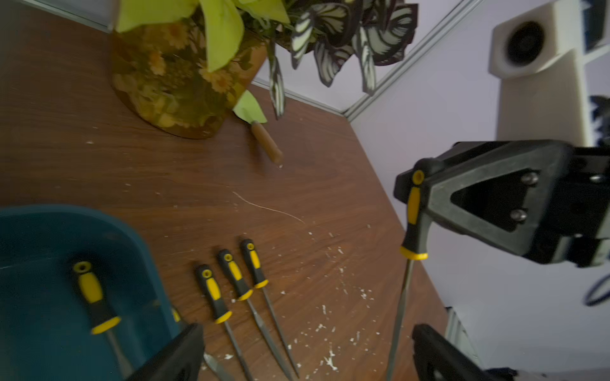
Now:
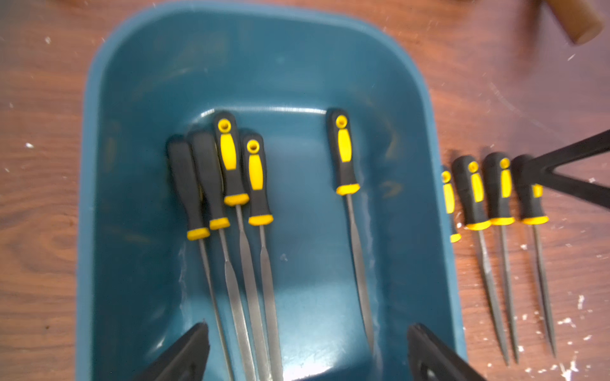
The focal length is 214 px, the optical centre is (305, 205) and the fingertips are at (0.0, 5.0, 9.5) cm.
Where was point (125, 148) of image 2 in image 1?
out of view
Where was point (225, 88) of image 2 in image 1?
out of view
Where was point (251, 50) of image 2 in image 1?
out of view
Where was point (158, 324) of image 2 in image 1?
out of view
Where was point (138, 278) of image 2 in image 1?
out of view
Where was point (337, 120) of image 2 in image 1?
[76, 266]
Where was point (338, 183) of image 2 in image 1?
[92, 325]
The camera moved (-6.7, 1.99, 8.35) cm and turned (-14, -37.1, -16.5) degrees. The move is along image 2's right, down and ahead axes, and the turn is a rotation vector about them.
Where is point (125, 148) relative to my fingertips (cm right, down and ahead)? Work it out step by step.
Match in image 1: out of view, so can't triangulate
Depth by eye ≈ 10.0 cm
Right of the camera = (x − centre x) × depth ÷ focal length = (125 − 305) × 10.0 ÷ 214 = -8.4 cm
Down from the camera = (y − centre y) × depth ÷ focal length = (148 − 205) × 10.0 ÷ 214 = -2.7 cm
From the fingertips = (right, down, depth) − fingertips = (-8.4, -2.7, 10.0) − (0.0, 5.0, 9.5) = (-8.4, -7.7, 0.5) cm
Would closing now pinch that exact spot? no
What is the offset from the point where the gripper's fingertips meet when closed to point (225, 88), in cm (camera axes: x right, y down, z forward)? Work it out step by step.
Match in image 1: out of view, so can't triangulate
Depth by eye ≈ 14.5 cm
Right of the camera ≈ -5.4 cm
Down from the camera ≈ -7.5 cm
From the fingertips = (right, down, depth) − fingertips = (-5.4, -7.5, 14.5) − (0.0, 5.0, 9.5) = (-5.4, -12.5, 5.0) cm
Would closing now pinch that exact spot? no
